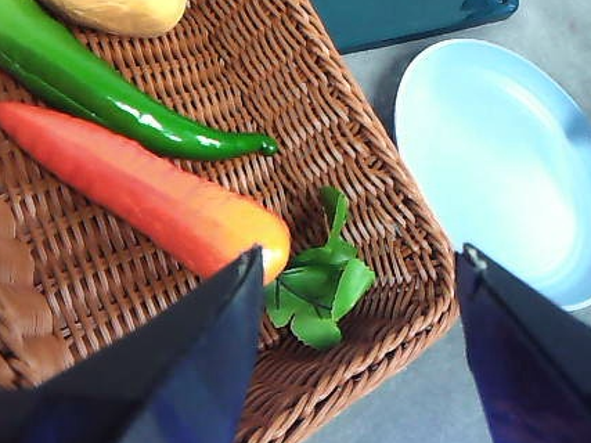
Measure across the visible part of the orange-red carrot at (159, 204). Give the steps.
True span ≈ 13.6 cm
Edges: (4, 129), (284, 265)
Span in pixels = √((284 - 4)² + (265 - 129)²) = 311 px
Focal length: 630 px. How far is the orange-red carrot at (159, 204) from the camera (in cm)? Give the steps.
Distance from the camera = focal length · true span / span in pixels = 630 · 13.6 / 311 = 27.5 cm
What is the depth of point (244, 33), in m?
0.349
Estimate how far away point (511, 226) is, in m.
0.428
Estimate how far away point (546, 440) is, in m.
0.051
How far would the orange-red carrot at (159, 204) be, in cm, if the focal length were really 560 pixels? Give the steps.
Distance from the camera = focal length · true span / span in pixels = 560 · 13.6 / 311 = 24.5 cm
